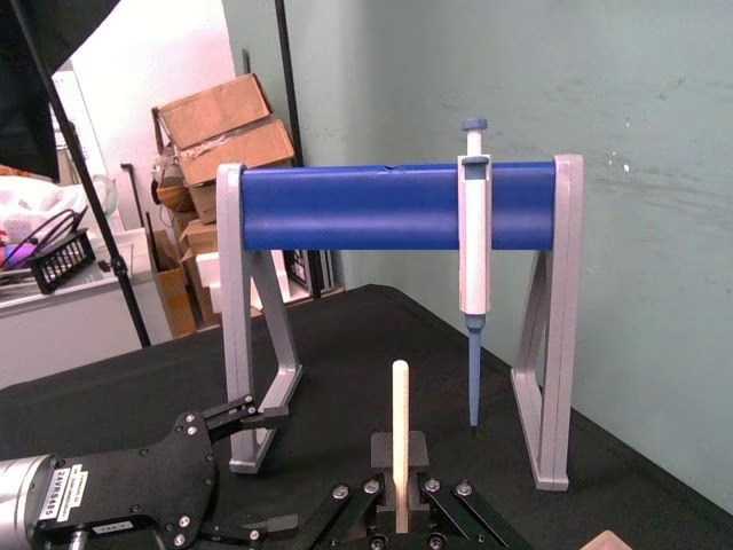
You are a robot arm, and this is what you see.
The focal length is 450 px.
Q: how much farther is the surface at x=125, y=238 compared to the surface at x=368, y=242
Use centimeters.
A: 96.3 cm.
Q: What's the depth to the surface at x=196, y=150? Use centimeters.
A: 155.2 cm.
Q: For this image, determine the depth of the surface at x=647, y=366. Use centimeters.
A: 70.1 cm.
Q: closer to camera: the surface at x=157, y=394 or the surface at x=497, y=237?
A: The surface at x=497, y=237.
Q: The surface at x=330, y=474 is how far from the camera? Use centimeters.
A: 42.3 cm.
Q: Roughly how far is the surface at x=157, y=394 from the surface at x=647, y=366 in the actual scene? Use centimeters.
A: 71.2 cm.
